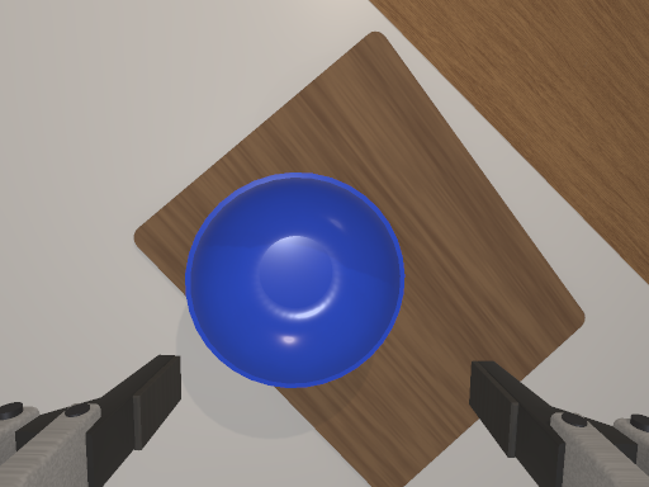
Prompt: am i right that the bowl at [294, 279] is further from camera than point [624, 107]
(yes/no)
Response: No.

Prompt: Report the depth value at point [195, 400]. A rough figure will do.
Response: 26 cm.

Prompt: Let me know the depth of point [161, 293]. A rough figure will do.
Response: 25 cm.

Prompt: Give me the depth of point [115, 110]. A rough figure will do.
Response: 23 cm.

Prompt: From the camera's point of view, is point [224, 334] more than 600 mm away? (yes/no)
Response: No.

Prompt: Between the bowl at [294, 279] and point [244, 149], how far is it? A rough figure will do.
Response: 10 cm.

